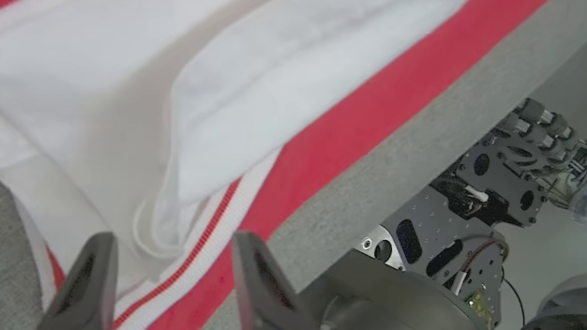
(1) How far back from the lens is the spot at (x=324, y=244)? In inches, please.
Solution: 8.7 in
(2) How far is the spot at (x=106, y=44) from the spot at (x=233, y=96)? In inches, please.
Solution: 1.6 in
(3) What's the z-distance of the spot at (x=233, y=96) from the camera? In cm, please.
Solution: 14.4 cm
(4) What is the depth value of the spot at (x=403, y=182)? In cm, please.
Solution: 24.3 cm
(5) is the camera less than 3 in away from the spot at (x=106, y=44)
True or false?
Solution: false
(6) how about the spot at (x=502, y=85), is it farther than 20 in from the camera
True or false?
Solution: false
